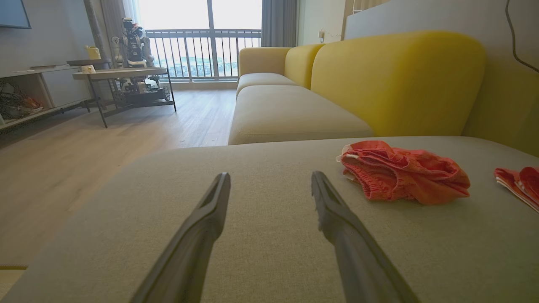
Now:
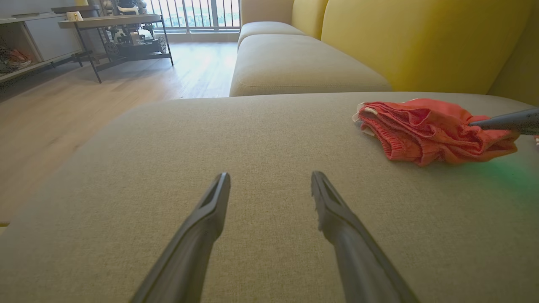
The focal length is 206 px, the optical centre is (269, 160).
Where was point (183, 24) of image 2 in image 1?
[186, 73]
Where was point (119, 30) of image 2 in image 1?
[127, 80]
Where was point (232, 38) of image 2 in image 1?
[231, 86]
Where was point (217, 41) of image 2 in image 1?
[217, 88]
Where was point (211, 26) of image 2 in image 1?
[212, 75]
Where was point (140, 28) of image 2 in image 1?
[147, 78]
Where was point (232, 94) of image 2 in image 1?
[231, 141]
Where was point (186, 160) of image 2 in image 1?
[191, 206]
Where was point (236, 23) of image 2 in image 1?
[234, 73]
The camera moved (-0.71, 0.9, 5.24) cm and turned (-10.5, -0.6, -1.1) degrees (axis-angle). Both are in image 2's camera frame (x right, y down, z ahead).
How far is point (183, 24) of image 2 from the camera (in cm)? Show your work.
Match in image 1: (186, 73)
Lens distortion: small
Corrected for the turn = (186, 73) rotated by (10.5, 0.6, 1.1) degrees = (182, 23)
Parallax in x = 182 − 183 = -1 px, too small to triangulate
Depth ≈ 349.4 cm
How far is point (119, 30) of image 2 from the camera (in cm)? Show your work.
Match in image 1: (127, 80)
Lens distortion: too large to triangulate
Depth ≈ 237.5 cm
